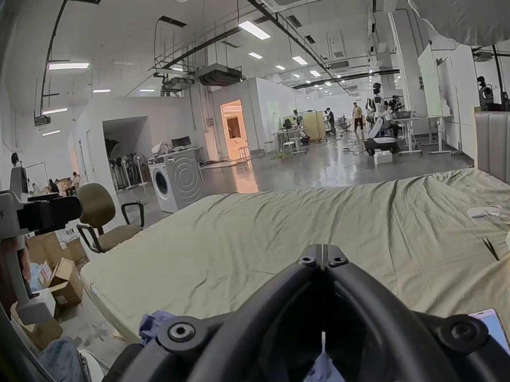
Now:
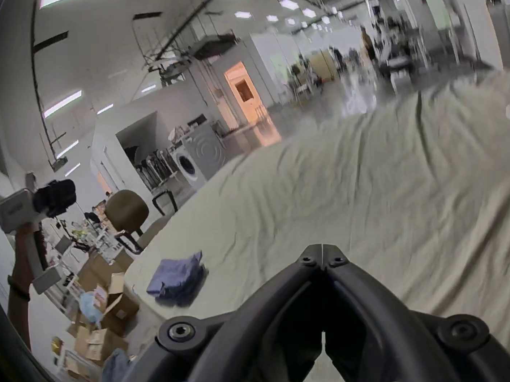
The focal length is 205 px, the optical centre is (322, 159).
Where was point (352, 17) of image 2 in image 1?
[353, 86]
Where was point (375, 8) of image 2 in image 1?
[376, 84]
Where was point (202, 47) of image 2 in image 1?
[209, 73]
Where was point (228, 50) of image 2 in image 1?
[232, 84]
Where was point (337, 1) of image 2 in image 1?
[343, 70]
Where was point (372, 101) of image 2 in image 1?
[352, 172]
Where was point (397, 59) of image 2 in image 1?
[384, 137]
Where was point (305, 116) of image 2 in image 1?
[285, 170]
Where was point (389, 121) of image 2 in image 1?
[364, 202]
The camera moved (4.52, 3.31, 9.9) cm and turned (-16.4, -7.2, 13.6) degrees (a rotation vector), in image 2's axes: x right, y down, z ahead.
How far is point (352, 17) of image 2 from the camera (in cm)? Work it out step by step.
In image 1: (353, 86)
Lens distortion: too large to triangulate
Estimated depth ≈ 592.4 cm
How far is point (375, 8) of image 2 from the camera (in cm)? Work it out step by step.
In image 1: (376, 84)
Lens distortion: too large to triangulate
Estimated depth ≈ 325.5 cm
